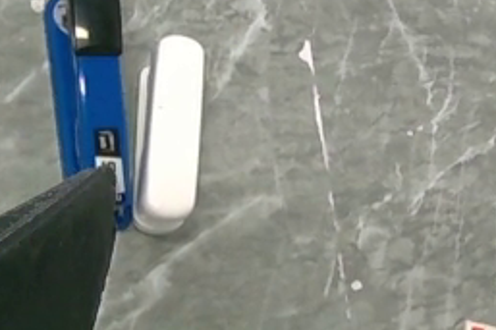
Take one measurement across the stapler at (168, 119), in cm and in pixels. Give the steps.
True span ≈ 10.8 cm
Endpoints: (163, 232), (173, 36)
Span in the image = √((173 − 163)² + (232 − 36)²) = 196 px
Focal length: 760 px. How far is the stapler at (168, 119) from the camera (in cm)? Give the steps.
Depth = focal length × true span / span in the image = 760 × 10.8 / 196 = 41.9 cm
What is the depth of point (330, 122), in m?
0.508
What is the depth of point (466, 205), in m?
0.523
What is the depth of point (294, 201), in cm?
46.9
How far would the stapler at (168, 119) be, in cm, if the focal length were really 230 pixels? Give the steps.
Depth = focal length × true span / span in the image = 230 × 10.8 / 196 = 12.7 cm
